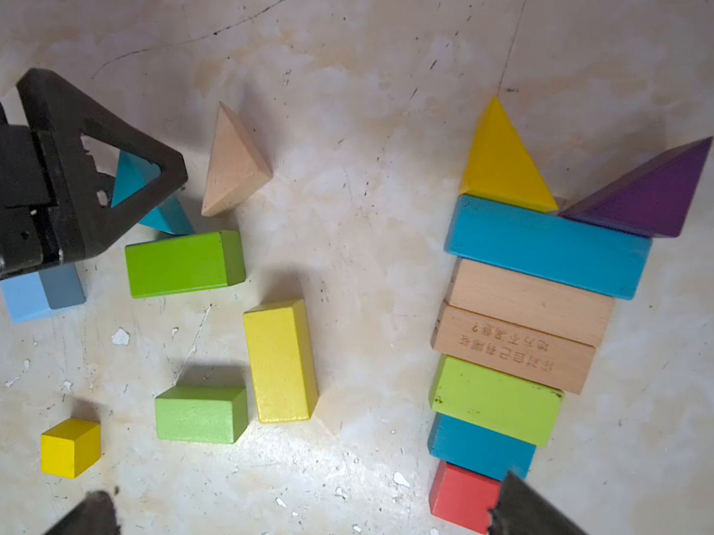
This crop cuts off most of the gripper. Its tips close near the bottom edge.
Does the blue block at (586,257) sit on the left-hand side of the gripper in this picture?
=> No
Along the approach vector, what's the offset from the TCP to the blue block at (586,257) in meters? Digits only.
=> 0.118
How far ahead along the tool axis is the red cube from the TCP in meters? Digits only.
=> 0.084
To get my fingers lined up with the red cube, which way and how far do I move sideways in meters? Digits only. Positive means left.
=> -0.084
